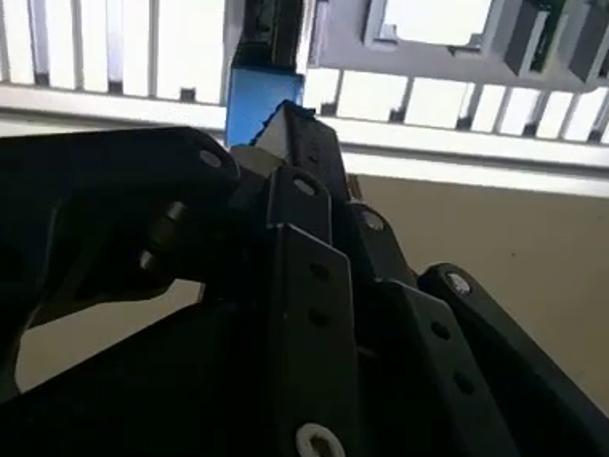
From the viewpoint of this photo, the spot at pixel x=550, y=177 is 15.3 in away.
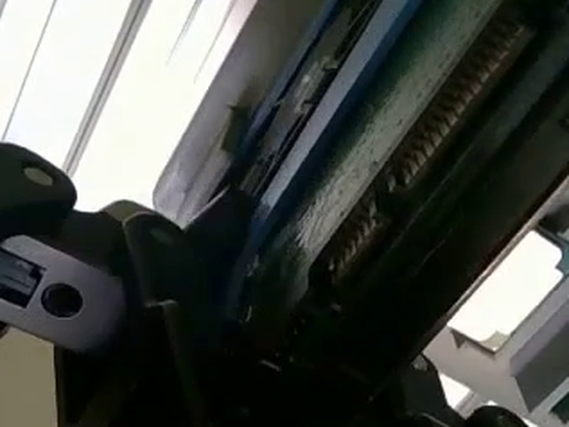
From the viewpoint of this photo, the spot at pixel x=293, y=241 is 4.1 in away.
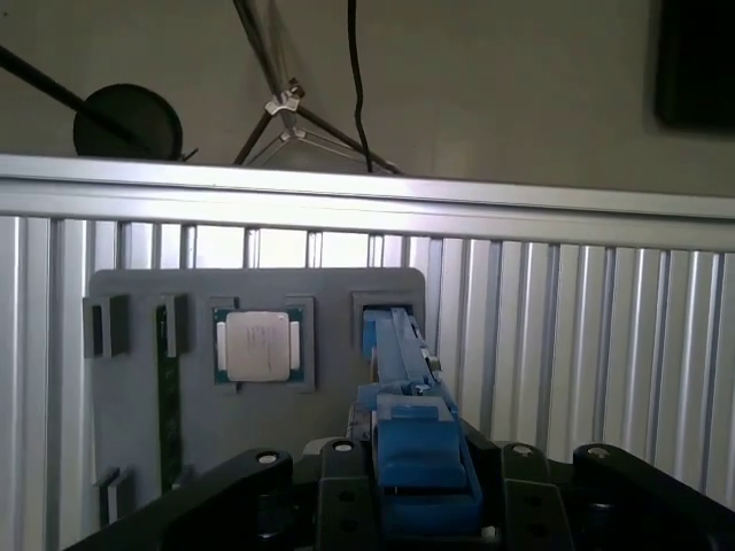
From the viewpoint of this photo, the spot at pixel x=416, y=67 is 43.8 in away.
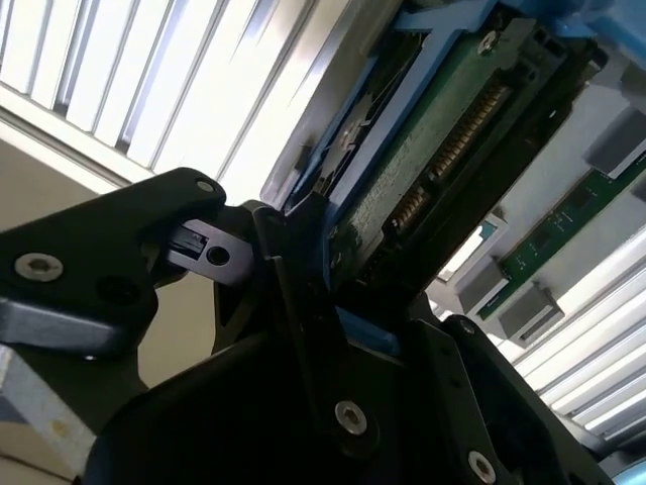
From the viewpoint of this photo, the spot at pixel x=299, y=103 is 8.9 in away.
